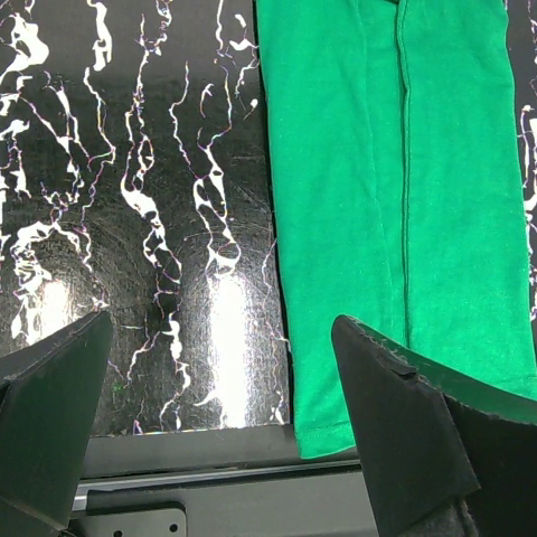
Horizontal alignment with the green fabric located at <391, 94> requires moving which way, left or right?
Right
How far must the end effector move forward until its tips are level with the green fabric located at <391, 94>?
10.6 inches
